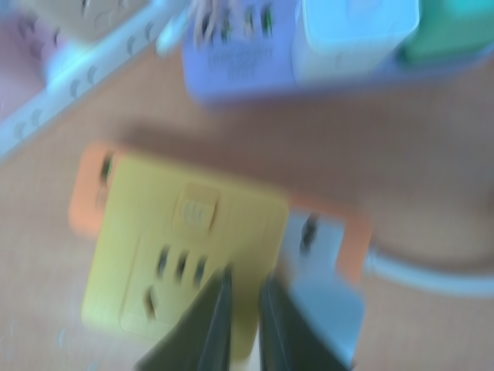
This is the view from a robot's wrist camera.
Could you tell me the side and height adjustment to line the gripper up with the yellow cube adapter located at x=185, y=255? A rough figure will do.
left: 19 millimeters, up: 9 millimeters

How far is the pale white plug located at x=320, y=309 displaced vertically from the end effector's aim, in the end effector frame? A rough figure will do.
down: 12 millimeters

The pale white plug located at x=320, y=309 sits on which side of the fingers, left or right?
right

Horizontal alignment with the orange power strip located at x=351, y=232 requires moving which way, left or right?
right

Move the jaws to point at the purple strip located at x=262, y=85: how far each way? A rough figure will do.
right: 8 millimeters, up: 49 millimeters

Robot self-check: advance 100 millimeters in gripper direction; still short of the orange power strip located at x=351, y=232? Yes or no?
no

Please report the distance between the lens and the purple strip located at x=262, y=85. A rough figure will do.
156 millimeters

